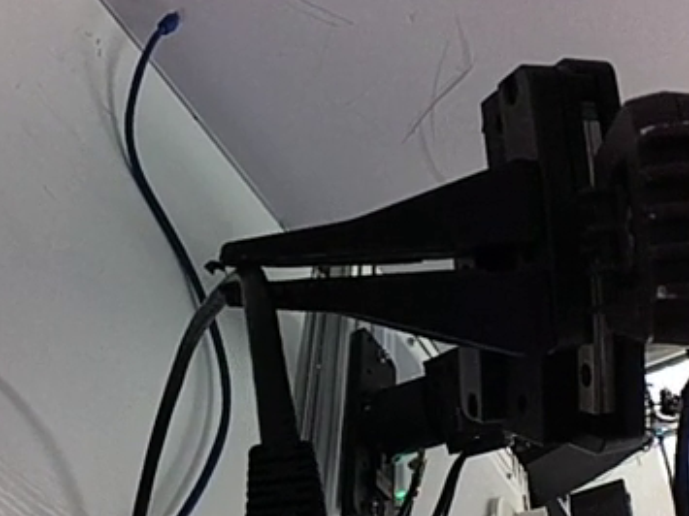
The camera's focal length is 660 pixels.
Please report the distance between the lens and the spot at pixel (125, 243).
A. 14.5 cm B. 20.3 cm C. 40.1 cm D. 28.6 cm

C

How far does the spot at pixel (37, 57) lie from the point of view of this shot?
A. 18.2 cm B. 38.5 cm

B

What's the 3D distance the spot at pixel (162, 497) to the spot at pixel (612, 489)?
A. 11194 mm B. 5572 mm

B

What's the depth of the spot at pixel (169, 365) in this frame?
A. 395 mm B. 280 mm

A

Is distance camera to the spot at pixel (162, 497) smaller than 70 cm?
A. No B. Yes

B

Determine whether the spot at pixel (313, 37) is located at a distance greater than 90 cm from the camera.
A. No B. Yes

A

